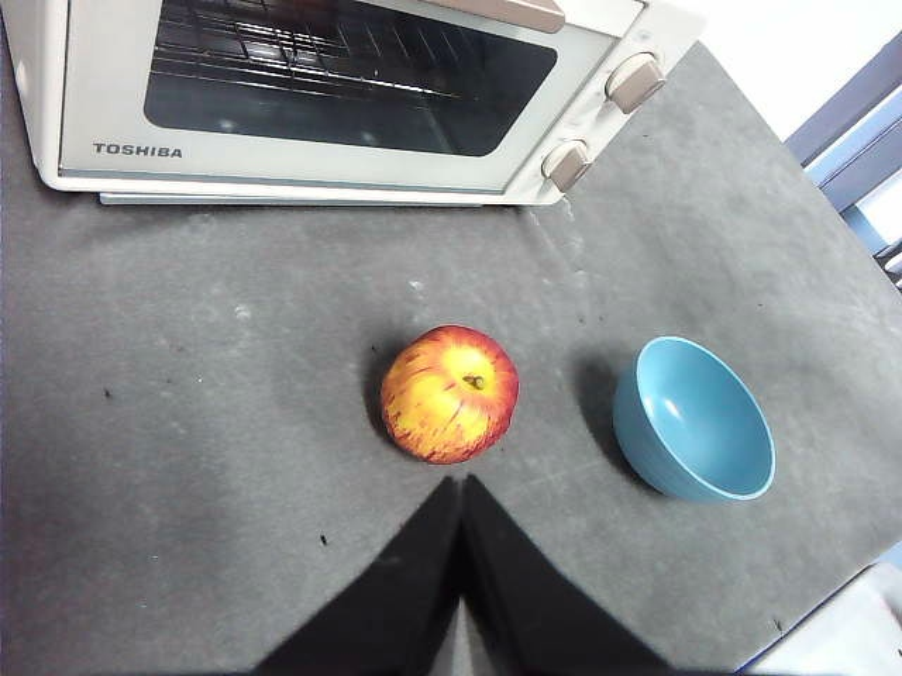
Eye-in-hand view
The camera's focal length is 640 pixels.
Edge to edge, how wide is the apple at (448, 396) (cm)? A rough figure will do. I'd say 8 cm.
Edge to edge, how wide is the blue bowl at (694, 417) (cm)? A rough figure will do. I'd say 11 cm.
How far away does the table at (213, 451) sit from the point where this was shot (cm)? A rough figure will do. 32 cm.
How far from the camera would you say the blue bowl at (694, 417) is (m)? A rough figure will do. Estimated at 0.49 m.
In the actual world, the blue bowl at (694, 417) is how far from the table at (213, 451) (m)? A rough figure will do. Just about 0.35 m.
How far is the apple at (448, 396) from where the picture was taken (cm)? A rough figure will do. It's 33 cm away.
